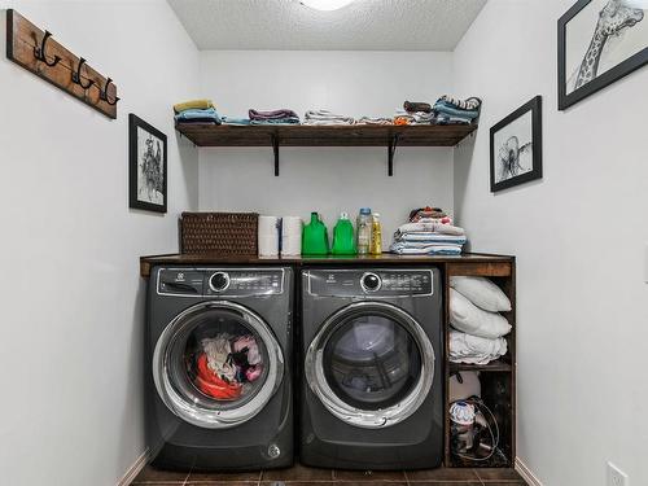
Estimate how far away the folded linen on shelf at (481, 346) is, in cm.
202.1
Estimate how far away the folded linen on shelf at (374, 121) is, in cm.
246.8
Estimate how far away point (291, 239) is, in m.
2.607
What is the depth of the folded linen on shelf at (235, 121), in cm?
245.3
